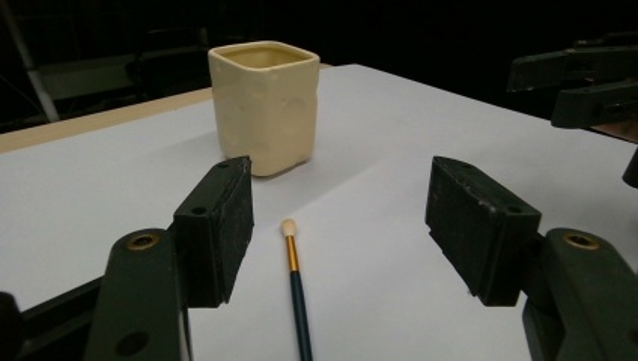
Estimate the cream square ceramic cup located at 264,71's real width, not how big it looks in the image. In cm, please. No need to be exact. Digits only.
10
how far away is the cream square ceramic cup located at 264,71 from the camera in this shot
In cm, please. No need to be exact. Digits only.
26
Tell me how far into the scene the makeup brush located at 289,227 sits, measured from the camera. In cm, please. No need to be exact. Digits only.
26
